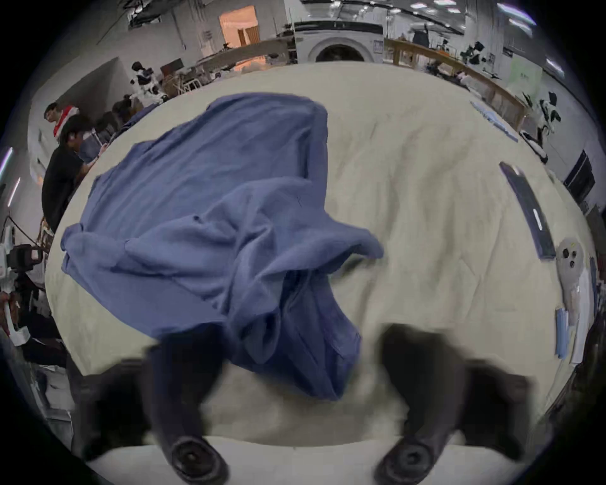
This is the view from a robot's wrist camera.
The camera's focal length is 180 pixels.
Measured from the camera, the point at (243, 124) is 0.174 m away.
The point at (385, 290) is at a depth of 0.103 m.
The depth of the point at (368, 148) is 0.163 m.
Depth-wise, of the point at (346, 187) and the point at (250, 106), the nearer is the point at (346, 187).
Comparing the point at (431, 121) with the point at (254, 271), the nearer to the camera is the point at (254, 271).
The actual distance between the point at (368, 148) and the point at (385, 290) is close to 0.143 m.
